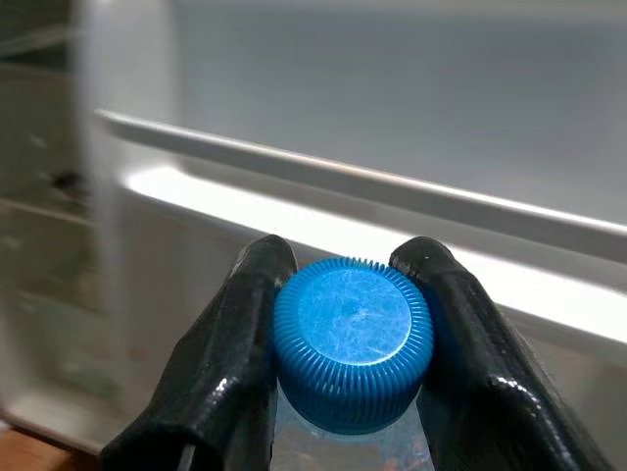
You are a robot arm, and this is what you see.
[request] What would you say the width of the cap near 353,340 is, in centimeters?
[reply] 3 cm
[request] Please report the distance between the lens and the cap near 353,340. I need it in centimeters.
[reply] 7 cm
